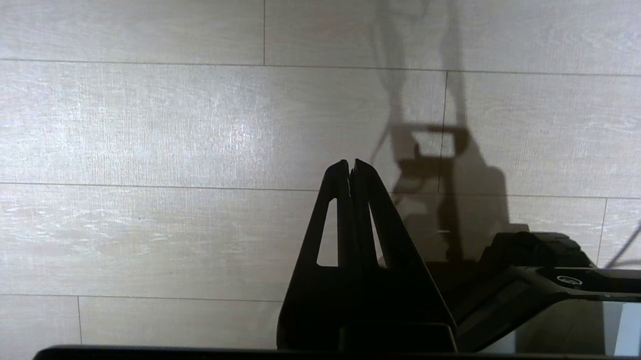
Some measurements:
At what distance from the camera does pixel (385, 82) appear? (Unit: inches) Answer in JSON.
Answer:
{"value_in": 20.1}
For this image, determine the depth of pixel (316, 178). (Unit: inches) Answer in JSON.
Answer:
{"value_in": 21.0}
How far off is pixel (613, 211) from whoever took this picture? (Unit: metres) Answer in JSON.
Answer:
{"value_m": 0.537}
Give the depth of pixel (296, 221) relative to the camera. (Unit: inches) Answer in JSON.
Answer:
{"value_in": 21.4}
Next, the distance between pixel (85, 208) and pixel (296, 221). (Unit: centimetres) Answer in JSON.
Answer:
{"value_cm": 35.7}
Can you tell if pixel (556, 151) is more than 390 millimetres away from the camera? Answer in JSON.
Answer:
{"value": true}
